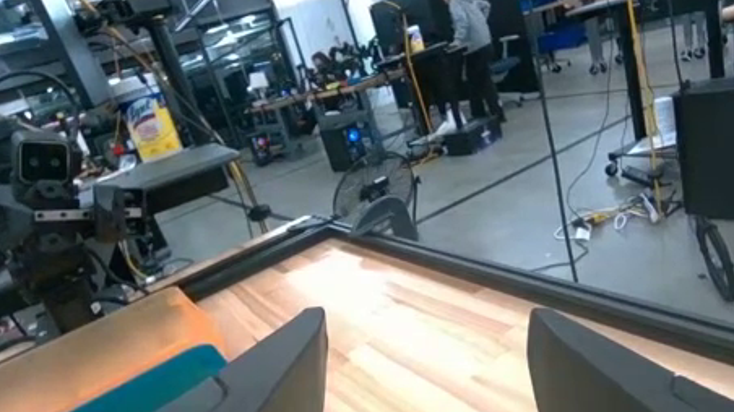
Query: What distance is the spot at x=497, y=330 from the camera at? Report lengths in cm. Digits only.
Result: 44.4
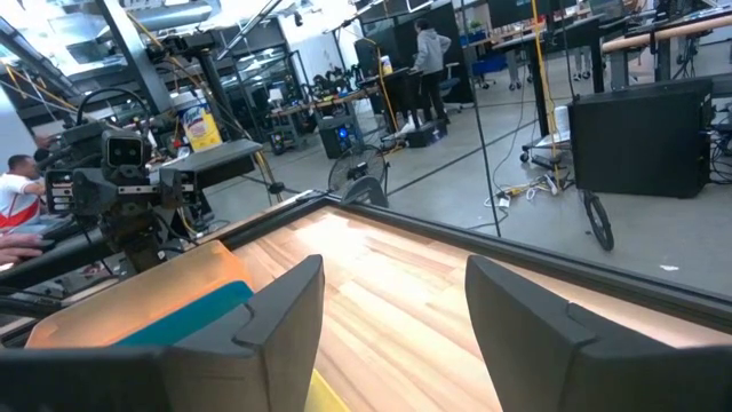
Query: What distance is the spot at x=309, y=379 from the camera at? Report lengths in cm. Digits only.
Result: 8.7
